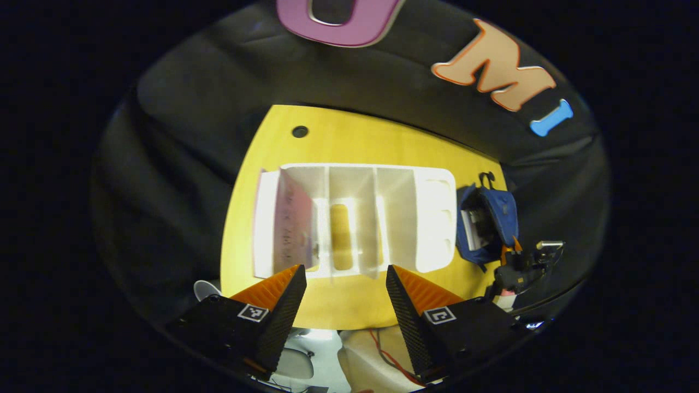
By what amount is point x=380, y=127 deeper than point x=449, y=232?
Answer: About 22.6 cm.
I need the depth offset of point x=479, y=108 relative to point x=279, y=320, please.
Answer: About 24.1 cm.
Which is closest to the camera between point x=404, y=276 and point x=431, y=287?
Answer: Point x=431, y=287.
